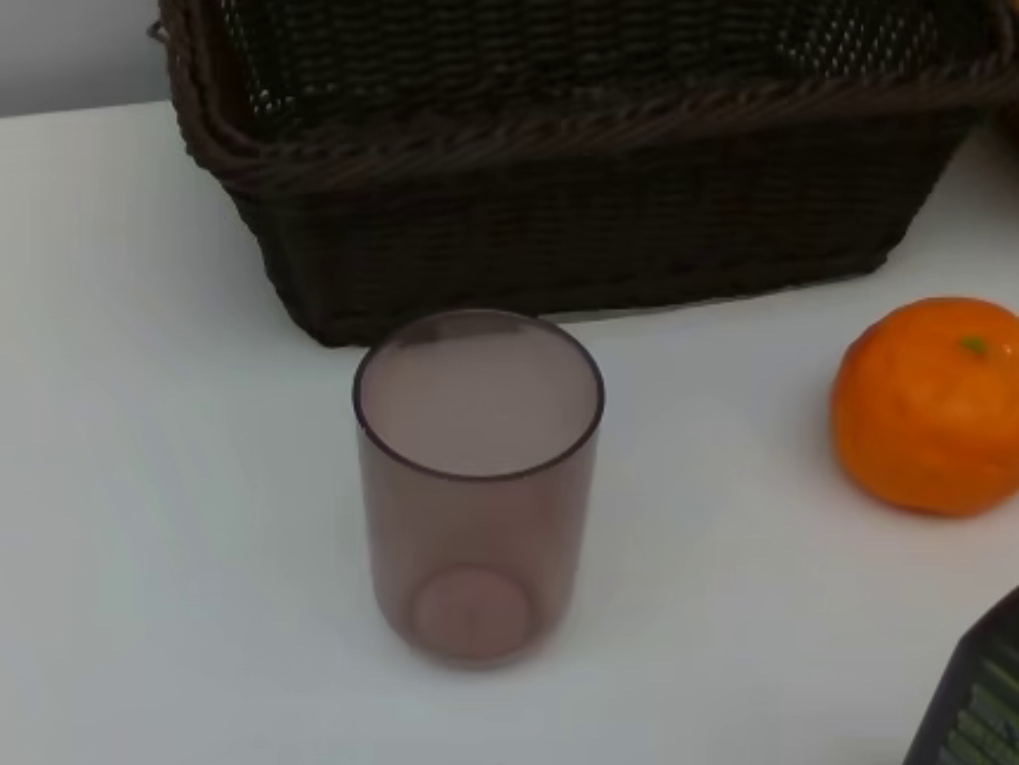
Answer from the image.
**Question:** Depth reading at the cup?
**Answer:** It's 376 mm away.

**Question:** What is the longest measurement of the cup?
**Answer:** Roughly 112 mm at its longest.

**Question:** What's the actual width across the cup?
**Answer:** Somewhere near 64 mm.

